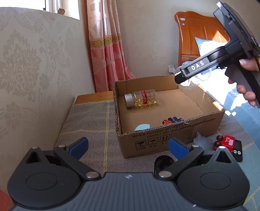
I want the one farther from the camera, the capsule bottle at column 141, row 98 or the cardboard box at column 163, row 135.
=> The capsule bottle
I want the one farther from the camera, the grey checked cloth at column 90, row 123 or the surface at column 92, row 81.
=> The surface at column 92, row 81
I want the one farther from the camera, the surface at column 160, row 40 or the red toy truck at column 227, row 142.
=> The surface at column 160, row 40
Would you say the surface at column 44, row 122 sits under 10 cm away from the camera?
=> No
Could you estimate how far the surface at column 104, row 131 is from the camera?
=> 32.0 cm
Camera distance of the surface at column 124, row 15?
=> 109.3 cm
